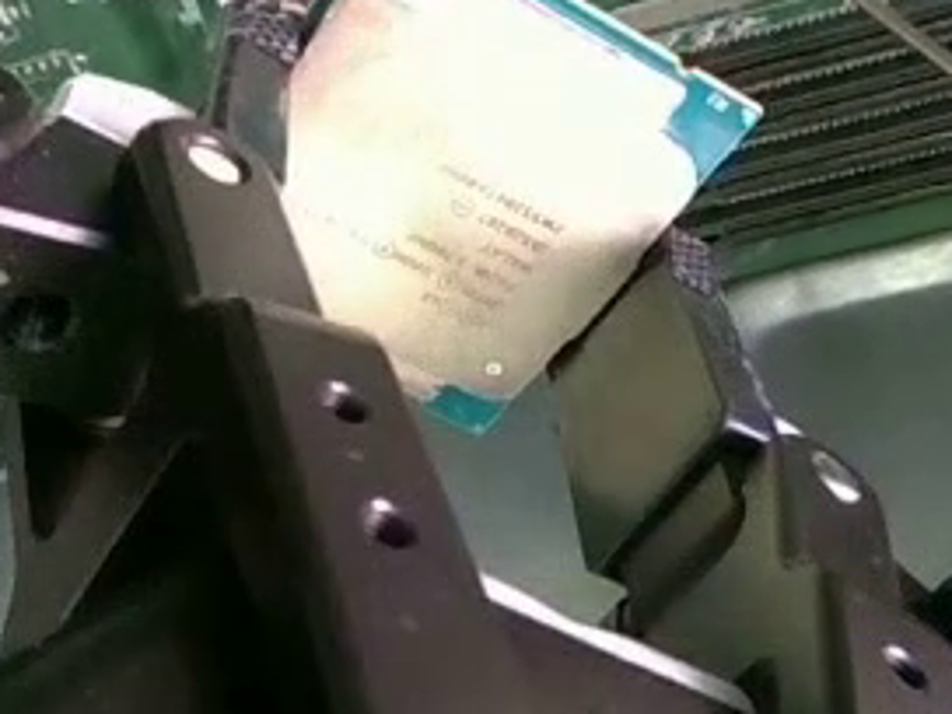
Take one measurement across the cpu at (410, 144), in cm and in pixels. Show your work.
Physical size: about 4.3 cm
Endpoints: (291, 73), (627, 274)
Size in the image = sqrt((627 - 291)^2 + (274 - 73)^2) = 392 px
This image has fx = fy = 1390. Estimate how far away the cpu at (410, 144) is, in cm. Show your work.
Distance from the camera = focal length * physical size / size in the image = 1390 * 4.3 / 392 = 15.2 cm
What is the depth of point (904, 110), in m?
0.227
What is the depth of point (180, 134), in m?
0.114
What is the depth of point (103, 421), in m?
0.113
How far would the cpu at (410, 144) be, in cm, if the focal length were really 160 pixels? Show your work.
Distance from the camera = focal length * physical size / size in the image = 160 * 4.3 / 392 = 1.8 cm
